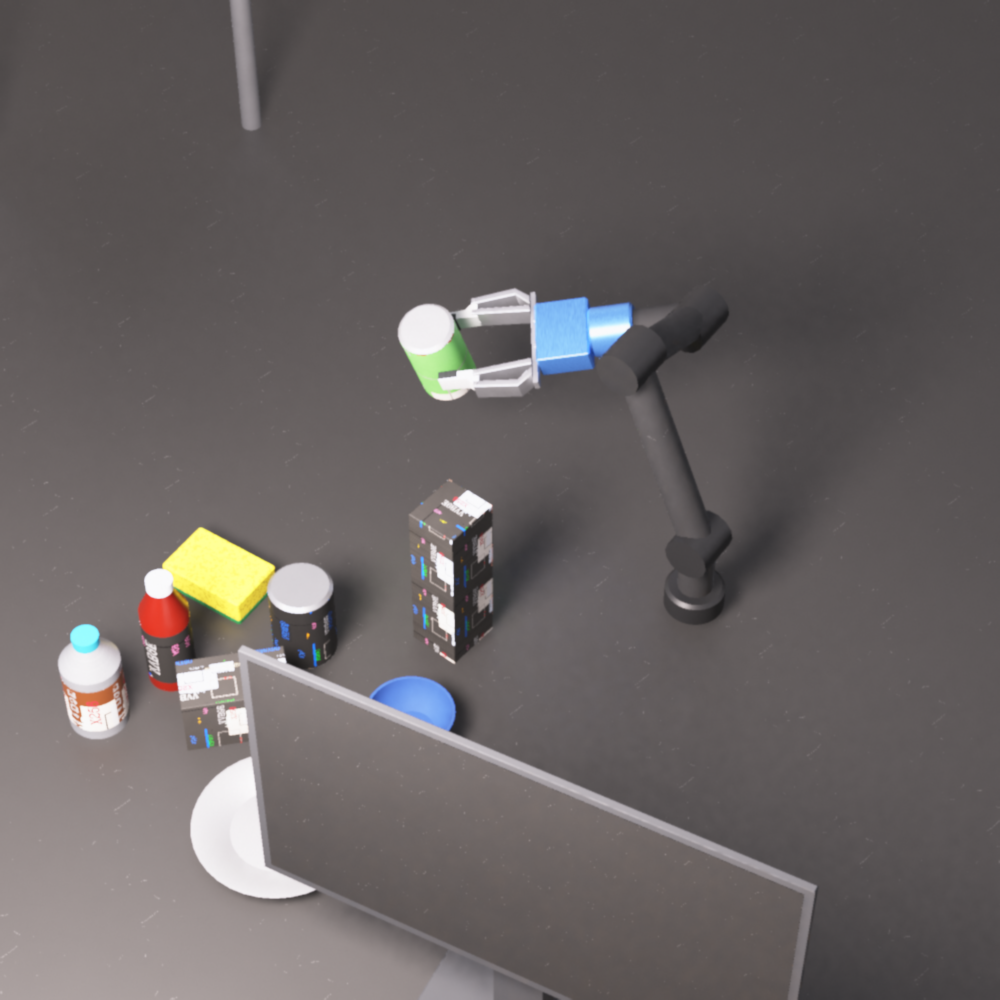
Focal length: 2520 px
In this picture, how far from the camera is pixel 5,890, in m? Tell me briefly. Pixel 5,890 sits about 2.70 m away.
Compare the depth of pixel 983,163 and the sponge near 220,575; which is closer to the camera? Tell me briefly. That's the sponge near 220,575.
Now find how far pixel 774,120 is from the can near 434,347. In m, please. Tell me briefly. They're about 0.90 m apart.
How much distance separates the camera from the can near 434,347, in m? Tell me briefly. 2.88 m, roughly.
